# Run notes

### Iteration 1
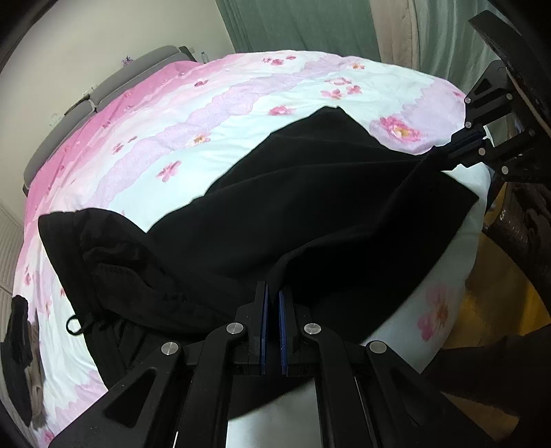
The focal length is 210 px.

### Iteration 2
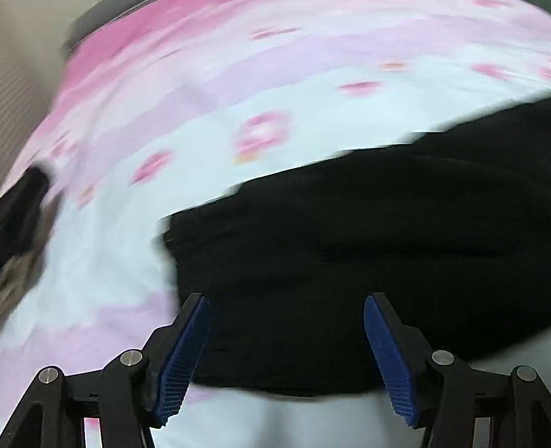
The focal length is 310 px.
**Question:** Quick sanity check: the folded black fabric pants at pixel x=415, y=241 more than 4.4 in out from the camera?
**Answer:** Yep

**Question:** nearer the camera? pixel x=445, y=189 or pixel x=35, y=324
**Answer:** Pixel x=445, y=189

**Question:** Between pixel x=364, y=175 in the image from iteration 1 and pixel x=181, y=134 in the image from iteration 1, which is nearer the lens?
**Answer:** Pixel x=364, y=175 in the image from iteration 1

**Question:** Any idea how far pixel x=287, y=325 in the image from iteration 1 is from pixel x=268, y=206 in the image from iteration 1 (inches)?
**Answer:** 5.1 in

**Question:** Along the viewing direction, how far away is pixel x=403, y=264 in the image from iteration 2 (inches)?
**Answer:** 8.9 in

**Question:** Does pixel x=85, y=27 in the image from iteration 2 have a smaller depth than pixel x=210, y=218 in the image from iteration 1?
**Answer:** Nope

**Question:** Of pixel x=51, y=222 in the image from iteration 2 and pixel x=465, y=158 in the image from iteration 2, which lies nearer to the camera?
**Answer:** Pixel x=465, y=158 in the image from iteration 2

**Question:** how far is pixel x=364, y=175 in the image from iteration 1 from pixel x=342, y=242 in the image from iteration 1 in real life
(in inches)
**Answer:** 3.7 in

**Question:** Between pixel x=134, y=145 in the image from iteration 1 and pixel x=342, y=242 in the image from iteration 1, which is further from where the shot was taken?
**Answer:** Pixel x=134, y=145 in the image from iteration 1

